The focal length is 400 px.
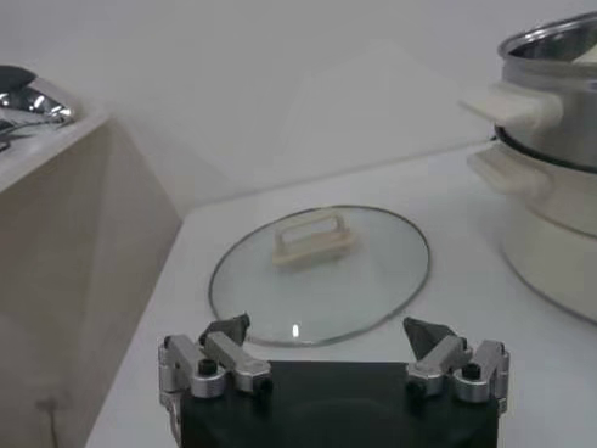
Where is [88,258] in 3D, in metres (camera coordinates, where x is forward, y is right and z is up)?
(0.807, -0.418, -0.069)

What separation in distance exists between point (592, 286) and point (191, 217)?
0.595 meters

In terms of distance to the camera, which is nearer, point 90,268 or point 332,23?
point 332,23

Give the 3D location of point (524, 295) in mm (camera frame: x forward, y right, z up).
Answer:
(385, 224, -70)

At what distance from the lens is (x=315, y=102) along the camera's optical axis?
0.675 metres

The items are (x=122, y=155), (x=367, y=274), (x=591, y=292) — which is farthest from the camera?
(x=122, y=155)

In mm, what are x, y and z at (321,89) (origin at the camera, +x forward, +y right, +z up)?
(666, 39, 223)

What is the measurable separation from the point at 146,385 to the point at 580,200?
1.378 ft

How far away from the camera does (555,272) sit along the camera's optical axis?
1.128 feet

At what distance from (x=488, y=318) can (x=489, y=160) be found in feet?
0.489

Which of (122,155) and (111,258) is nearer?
(122,155)

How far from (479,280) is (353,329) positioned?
0.480 ft

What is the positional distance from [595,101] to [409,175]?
41.4 cm

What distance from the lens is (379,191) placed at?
64.5 cm

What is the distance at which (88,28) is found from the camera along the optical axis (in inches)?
24.09

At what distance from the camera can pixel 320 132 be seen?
2.299 feet

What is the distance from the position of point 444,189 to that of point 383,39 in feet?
0.841

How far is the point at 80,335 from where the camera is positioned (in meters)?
0.901

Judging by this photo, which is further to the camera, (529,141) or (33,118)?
(33,118)

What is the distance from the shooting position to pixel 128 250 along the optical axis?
80.2 centimetres

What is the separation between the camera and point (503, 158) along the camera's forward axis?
0.348 meters

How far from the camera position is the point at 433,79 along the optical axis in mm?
663

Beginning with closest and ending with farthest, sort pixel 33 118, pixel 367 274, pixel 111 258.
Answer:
pixel 367 274
pixel 33 118
pixel 111 258
